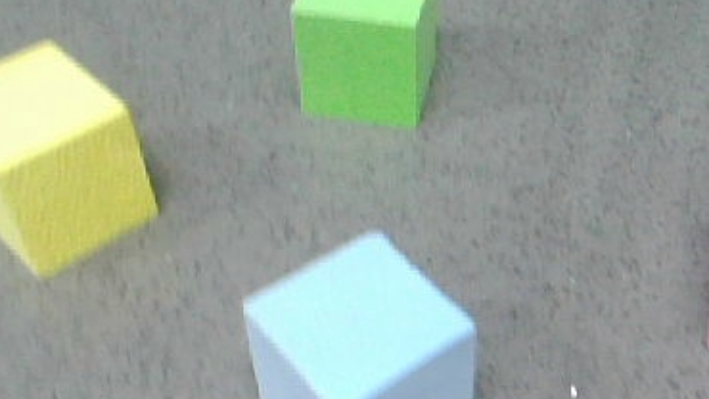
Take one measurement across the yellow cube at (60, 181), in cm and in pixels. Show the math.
Real span ≈ 8.8 cm
Endpoints: (0, 60), (95, 250)
Span in the image = √((95 − 0)² + (250 − 60)²) = 212 px
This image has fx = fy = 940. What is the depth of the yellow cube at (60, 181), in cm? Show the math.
Depth = focal length × real span / span in the image = 940 × 8.8 / 212 = 39.0 cm
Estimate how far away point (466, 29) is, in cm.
54.2
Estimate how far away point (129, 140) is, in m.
0.399
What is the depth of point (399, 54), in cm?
45.1
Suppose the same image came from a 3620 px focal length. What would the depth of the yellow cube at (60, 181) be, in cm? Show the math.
Depth = focal length × real span / span in the image = 3620 × 8.8 / 212 = 150.3 cm
